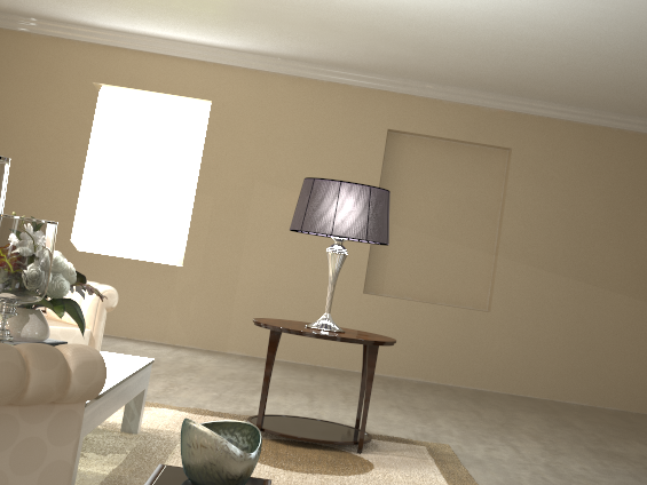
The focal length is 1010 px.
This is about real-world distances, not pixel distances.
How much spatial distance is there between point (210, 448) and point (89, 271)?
554 centimetres

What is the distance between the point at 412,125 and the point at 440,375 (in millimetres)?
2006

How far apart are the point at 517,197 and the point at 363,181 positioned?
4.12 ft

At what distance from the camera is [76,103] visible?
8152mm

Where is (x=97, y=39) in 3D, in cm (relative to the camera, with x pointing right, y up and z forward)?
(-181, 163, 813)

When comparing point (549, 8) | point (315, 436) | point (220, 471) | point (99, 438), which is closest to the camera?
point (220, 471)

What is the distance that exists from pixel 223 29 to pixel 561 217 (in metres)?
3.11

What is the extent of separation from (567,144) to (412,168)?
1.28 m

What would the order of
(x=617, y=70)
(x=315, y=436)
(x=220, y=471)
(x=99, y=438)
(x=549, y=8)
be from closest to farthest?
(x=220, y=471) < (x=99, y=438) < (x=315, y=436) < (x=549, y=8) < (x=617, y=70)

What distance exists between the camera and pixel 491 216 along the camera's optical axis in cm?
832

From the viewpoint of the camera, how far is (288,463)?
164 inches

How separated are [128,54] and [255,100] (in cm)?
109

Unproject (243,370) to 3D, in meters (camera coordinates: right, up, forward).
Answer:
(-0.54, -0.86, 7.16)

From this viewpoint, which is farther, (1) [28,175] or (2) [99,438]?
(1) [28,175]

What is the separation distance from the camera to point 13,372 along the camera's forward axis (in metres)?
2.18

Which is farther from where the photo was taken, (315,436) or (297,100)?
(297,100)

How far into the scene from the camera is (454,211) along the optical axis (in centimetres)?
832

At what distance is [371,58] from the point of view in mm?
7569

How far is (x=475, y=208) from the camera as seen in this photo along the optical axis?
27.3ft

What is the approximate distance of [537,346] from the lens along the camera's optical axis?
321 inches

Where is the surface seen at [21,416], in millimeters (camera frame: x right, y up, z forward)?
(-647, -369, 2282)

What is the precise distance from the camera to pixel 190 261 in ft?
26.7

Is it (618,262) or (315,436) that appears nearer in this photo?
(315,436)
